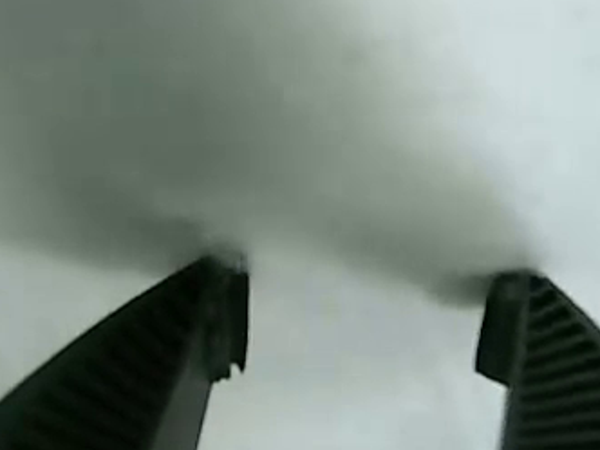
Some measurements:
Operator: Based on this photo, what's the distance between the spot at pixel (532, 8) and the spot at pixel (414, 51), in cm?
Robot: It comes to 1.4 cm.
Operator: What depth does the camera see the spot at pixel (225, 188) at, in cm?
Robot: Its depth is about 11.9 cm.
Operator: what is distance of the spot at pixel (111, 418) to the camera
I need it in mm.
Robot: Depth: 94 mm.
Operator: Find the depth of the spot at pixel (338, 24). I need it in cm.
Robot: Around 9.3 cm.
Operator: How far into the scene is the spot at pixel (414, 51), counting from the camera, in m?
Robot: The depth is 0.096 m.
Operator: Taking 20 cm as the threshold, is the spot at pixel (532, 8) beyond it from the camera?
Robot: no
